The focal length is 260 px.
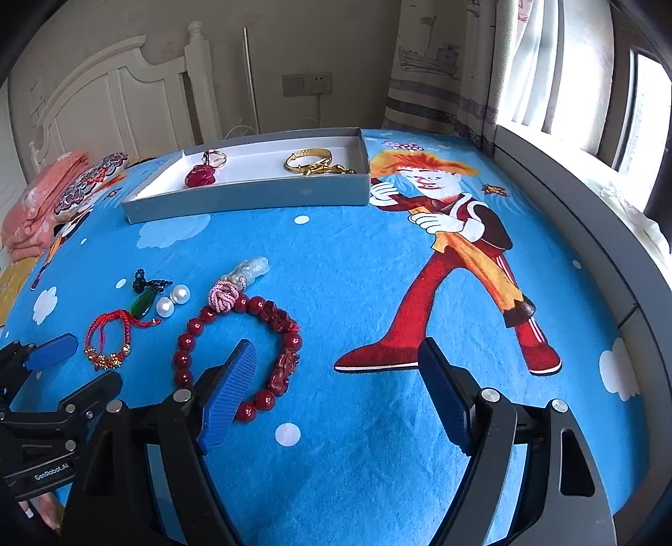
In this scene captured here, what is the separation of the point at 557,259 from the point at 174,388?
325mm

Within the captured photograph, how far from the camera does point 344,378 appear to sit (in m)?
0.127

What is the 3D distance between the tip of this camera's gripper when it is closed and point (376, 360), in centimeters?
2.2

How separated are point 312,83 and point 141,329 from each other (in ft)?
3.023

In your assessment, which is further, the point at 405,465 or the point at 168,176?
the point at 168,176

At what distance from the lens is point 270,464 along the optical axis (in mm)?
96

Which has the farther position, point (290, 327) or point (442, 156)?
point (442, 156)

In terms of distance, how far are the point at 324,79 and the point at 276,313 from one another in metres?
0.907

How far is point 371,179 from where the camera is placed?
0.272 metres

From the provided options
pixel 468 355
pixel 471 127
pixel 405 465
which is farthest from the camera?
pixel 471 127

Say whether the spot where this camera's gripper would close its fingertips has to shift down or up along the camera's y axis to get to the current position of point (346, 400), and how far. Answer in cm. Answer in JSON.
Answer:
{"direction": "down", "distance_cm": 2.5}

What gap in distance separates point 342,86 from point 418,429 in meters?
0.969

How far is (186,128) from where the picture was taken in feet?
2.518

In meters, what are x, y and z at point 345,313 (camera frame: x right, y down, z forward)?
(0.005, 0.022, 0.154)

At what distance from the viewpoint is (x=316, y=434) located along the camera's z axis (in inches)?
4.21

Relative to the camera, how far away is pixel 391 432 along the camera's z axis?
10.6 cm

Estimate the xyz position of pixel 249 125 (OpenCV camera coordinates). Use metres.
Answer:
(-0.310, -0.535, 0.760)

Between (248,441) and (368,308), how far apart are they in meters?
0.103

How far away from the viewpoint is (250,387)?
0.403 feet

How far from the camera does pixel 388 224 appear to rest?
0.695 feet

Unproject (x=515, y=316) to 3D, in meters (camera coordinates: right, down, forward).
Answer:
(0.122, 0.027, 0.146)

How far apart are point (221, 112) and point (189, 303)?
957 millimetres

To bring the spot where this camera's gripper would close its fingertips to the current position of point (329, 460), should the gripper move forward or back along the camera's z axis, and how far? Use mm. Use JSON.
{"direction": "back", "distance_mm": 31}

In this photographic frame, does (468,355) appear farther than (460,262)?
No

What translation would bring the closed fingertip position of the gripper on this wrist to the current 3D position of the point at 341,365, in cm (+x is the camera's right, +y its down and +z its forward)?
(0.1, 1.0, 0.3)

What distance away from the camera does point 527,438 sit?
0.054 metres

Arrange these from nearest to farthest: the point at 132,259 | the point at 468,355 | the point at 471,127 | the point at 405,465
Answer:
the point at 405,465 < the point at 468,355 < the point at 132,259 < the point at 471,127
